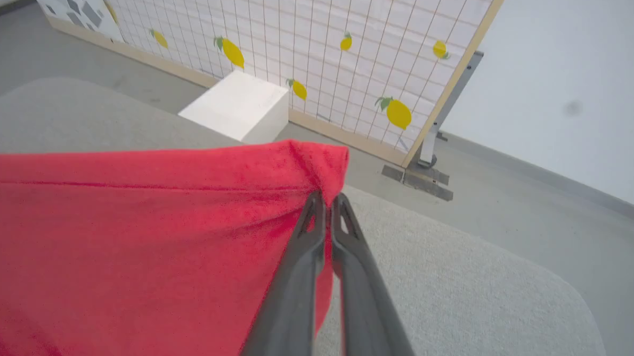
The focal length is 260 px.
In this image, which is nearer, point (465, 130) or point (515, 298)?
point (515, 298)

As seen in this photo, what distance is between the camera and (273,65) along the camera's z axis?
0.86 meters

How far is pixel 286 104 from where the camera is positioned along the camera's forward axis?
0.93 metres

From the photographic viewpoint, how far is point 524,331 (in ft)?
1.02

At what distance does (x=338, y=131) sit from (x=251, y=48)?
15.60 inches

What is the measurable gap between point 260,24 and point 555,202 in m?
1.16

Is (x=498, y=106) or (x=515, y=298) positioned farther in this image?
(x=498, y=106)

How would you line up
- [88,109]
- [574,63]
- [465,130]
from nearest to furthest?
[88,109]
[574,63]
[465,130]

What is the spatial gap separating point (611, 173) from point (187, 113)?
134.6cm

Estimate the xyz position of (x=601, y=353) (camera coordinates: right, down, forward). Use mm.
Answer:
(363, 225, 312)

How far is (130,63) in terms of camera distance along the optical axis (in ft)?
3.75

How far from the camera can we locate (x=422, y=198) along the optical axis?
0.85m

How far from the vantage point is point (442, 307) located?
12.35 inches

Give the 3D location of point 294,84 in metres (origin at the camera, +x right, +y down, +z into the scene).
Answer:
(-0.074, -0.314, 0.876)

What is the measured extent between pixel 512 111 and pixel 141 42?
1.39m

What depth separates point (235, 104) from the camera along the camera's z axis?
835mm

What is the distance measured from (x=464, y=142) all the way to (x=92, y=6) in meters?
1.55

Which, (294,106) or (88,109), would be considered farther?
(294,106)

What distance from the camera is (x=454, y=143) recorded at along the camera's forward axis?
3.185 feet

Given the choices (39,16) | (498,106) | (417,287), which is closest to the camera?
(417,287)

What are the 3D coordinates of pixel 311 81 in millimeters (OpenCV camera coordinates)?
(-16, -310, 841)

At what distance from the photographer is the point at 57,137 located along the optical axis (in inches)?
15.74

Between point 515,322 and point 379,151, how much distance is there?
26.06 inches
